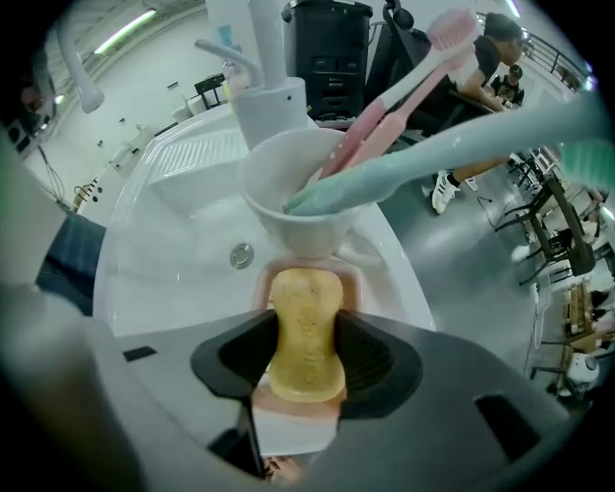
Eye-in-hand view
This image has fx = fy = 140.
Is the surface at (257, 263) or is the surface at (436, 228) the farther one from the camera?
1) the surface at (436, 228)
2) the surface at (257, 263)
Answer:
1) the surface at (436, 228)
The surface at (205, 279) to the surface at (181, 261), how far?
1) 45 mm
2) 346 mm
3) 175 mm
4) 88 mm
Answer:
4) 88 mm
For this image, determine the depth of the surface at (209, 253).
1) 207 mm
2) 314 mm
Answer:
2) 314 mm
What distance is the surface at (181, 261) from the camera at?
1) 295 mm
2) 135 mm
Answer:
1) 295 mm
